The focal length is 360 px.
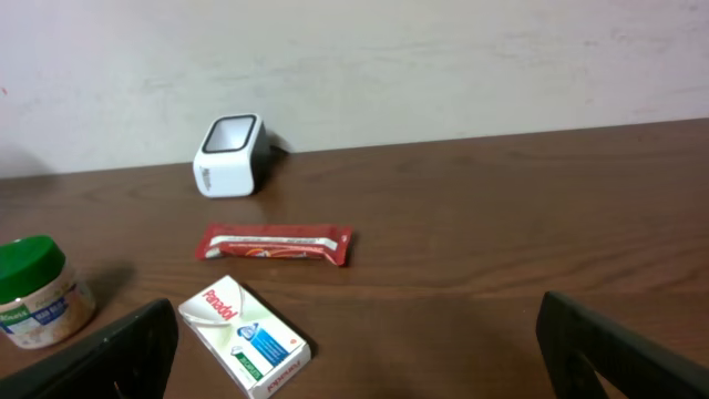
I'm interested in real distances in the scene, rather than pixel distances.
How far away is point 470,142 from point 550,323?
51.0cm

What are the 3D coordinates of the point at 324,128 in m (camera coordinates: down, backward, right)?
(-0.116, -0.599, -0.045)

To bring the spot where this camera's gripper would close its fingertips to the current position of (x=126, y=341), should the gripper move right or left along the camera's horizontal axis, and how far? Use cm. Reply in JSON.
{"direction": "left", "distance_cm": 4.7}

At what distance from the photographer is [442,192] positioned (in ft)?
1.487

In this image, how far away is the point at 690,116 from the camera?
0.529m

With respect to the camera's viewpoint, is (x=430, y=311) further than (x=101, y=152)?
No

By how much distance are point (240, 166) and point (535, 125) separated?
17.66 inches

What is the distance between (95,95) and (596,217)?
0.761m

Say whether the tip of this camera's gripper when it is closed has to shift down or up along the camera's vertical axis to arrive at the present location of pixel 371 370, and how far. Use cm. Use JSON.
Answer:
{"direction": "down", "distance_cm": 9.1}

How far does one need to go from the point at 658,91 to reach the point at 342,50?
463mm

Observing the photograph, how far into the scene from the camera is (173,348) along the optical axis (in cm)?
9.3

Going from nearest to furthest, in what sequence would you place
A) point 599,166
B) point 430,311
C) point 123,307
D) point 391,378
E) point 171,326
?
point 171,326, point 391,378, point 430,311, point 123,307, point 599,166

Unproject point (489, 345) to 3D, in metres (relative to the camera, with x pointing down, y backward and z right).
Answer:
(0.109, -0.264, 0.102)

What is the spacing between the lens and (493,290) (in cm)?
30.7

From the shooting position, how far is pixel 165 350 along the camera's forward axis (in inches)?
3.49

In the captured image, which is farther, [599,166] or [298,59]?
[298,59]

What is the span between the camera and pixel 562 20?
48.2 cm

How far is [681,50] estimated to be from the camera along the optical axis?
487 millimetres

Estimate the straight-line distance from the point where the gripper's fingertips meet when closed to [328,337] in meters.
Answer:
0.211

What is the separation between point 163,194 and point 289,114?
235mm

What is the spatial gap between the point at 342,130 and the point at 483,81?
0.229m

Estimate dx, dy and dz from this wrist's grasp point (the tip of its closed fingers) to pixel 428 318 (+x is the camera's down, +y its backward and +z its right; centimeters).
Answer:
(6.4, -19.8, 6.3)

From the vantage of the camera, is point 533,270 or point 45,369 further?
point 533,270

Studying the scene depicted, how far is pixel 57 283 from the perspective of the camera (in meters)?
0.309

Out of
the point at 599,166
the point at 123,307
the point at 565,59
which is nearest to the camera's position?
the point at 123,307

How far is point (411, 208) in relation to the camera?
0.431m

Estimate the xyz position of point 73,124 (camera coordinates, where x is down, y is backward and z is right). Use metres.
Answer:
(-0.133, -0.647, -0.505)
